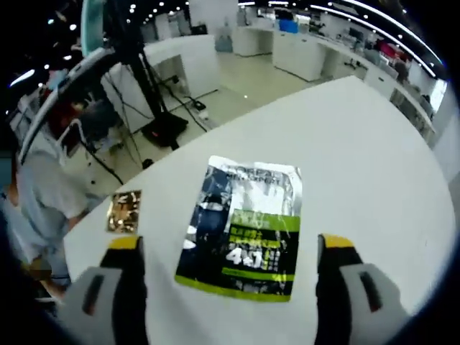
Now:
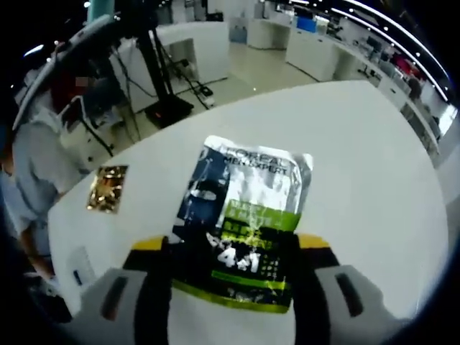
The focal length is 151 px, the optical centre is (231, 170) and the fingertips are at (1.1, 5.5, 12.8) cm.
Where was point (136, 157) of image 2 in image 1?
[147, 181]
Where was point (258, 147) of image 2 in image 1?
[254, 163]
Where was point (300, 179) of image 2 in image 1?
[292, 187]
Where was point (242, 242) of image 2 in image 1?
[246, 243]
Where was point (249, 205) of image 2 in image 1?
[250, 212]
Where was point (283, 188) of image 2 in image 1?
[278, 196]
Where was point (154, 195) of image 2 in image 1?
[169, 212]
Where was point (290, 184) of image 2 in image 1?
[284, 192]
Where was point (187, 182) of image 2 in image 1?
[196, 197]
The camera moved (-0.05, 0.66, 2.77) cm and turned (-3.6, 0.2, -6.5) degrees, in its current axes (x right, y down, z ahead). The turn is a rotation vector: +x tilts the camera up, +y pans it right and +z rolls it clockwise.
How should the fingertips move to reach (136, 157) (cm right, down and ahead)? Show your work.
Match in image 1: (147, 181)
Lens distortion: too large to triangulate
Depth by eye: about 16.4 cm
Right of the camera: about -12.1 cm
Down from the camera: about -1.7 cm
From the fingertips = (right, down, depth) - fingertips = (-12.1, -1.7, 16.4) - (1.1, 5.5, 12.8) = (-13.2, -7.2, 3.6) cm
Between the fingers? no
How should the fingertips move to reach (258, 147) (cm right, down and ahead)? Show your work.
Match in image 1: (254, 163)
Lens distortion: small
With the camera's turn undone = (254, 163) rotated by (3.6, -0.2, 6.5) degrees = (255, 156)
Shift in y = 156 - 147 = 9 px, too small to triangulate
Depth by eye: about 16.8 cm
Right of the camera = (x - centre x) * depth / focal length = (258 - 231) * 16.8 / 151 = 3.0 cm
Down from the camera = (y - centre y) * depth / focal length = (147 - 170) * 16.8 / 151 = -2.6 cm
From the fingertips = (right, down, depth) - fingertips = (3.0, -2.6, 16.8) - (1.1, 5.5, 12.8) = (1.9, -8.1, 4.0) cm
Between the fingers? no
